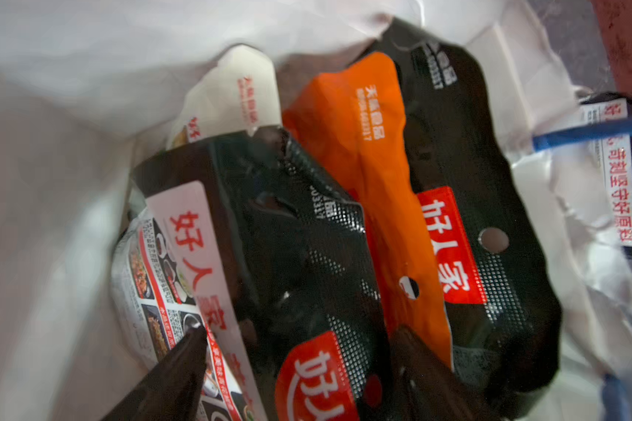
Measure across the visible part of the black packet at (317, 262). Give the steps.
True span ≈ 4.9 cm
Opposite edges: (233, 310), (364, 236)
Span in pixels = √((364 − 233)² + (310 − 236)²) = 150 px
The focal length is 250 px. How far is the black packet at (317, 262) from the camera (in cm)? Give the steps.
Depth = focal length × true span ÷ span in pixels = 250 × 4.9 ÷ 150 = 8.2 cm
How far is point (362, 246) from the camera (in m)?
0.09
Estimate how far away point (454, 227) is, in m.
0.10
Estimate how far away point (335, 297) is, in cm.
8.1
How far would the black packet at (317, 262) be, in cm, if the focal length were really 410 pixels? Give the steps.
Depth = focal length × true span ÷ span in pixels = 410 × 4.9 ÷ 150 = 13.4 cm
